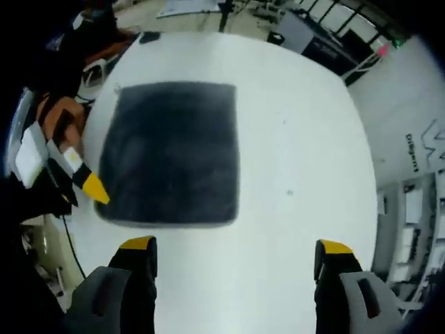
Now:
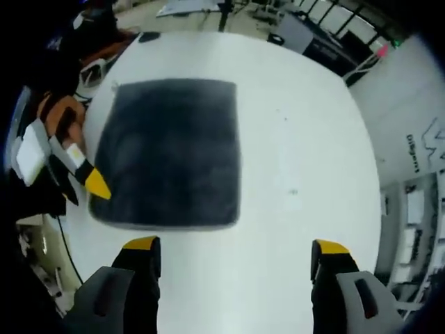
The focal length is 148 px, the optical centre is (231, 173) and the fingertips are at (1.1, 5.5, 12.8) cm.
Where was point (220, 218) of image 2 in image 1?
[218, 216]
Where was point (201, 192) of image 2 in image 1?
[200, 193]
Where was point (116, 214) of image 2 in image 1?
[120, 213]
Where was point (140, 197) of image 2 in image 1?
[144, 198]
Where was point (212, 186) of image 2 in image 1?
[212, 188]
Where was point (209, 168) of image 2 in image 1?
[210, 172]
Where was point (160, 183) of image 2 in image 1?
[164, 184]
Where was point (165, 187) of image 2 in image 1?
[167, 189]
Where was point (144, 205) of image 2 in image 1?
[146, 206]
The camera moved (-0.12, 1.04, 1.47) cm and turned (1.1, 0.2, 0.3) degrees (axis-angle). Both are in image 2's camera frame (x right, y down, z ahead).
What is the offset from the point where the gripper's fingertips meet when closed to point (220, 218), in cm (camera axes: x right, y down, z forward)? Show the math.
Same point in image 1: (218, 216)
Lens distortion: small
Corrected for the turn = (218, 216) rotated by (-1.1, -0.2, -0.3) degrees = (218, 219)
Disparity in x = 218 - 220 = -2 px, too small to triangulate
Depth ~ 26.5 cm
Right of the camera ~ -2.2 cm
Down from the camera ~ 8.4 cm
Offset = (right, down, depth) - fingertips = (-2.2, 8.4, 26.5) - (1.1, 5.5, 12.8) = (-3.3, 2.9, 13.7) cm
Between the fingers? no
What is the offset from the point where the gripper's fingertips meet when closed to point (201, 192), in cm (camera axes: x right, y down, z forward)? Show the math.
Same point in image 1: (200, 193)
Lens distortion: small
Corrected for the turn = (200, 193) rotated by (-1.1, -0.2, -0.3) degrees = (199, 196)
Disparity in y = 196 - 192 = 4 px, too small to triangulate
Depth ~ 26.9 cm
Right of the camera ~ -5.6 cm
Down from the camera ~ 3.6 cm
Offset = (right, down, depth) - fingertips = (-5.6, 3.6, 26.9) - (1.1, 5.5, 12.8) = (-6.7, -1.9, 14.1) cm
Between the fingers? no
